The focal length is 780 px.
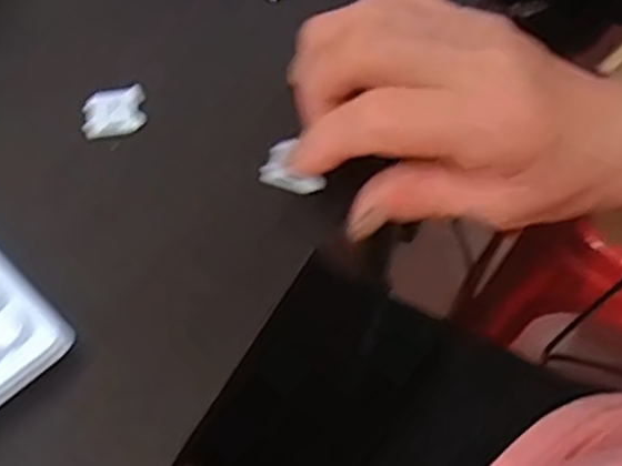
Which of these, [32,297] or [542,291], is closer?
[32,297]

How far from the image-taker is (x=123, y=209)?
58.6 centimetres

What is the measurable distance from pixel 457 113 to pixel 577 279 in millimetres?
456

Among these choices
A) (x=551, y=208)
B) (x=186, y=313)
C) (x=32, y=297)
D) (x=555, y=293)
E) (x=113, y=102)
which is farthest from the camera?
(x=555, y=293)

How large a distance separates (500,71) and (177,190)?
14.16 inches

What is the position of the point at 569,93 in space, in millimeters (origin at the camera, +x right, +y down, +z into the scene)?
(95, -51, 287)

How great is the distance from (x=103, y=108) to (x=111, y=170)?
10.62 inches

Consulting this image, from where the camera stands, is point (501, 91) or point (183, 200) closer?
point (501, 91)

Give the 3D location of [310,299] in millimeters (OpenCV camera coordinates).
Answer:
(0, 48, 563)

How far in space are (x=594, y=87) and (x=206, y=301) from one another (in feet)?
1.163

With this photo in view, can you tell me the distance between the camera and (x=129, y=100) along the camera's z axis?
0.321m

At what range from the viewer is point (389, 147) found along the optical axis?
275 millimetres

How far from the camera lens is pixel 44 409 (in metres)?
0.266

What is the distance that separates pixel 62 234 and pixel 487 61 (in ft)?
1.312

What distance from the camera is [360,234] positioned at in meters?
0.310

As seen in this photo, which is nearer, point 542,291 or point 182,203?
point 182,203

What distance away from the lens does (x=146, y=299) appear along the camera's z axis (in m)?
0.581

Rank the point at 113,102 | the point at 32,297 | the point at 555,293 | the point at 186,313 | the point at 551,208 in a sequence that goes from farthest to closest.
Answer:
the point at 555,293, the point at 186,313, the point at 113,102, the point at 551,208, the point at 32,297

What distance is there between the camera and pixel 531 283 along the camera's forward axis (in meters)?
0.695

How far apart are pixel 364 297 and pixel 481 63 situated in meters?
0.307

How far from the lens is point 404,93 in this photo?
0.272m

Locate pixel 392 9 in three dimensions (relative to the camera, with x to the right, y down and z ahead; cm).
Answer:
(3.1, -8.4, 29.4)

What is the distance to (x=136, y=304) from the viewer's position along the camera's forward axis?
22.77 inches
